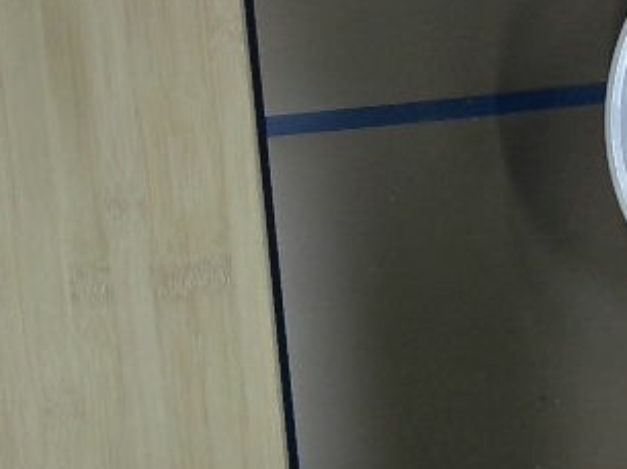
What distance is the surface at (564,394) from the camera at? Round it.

47 cm

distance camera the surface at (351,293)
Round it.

46 cm

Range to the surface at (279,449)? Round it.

47 cm

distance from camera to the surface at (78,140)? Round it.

45 cm

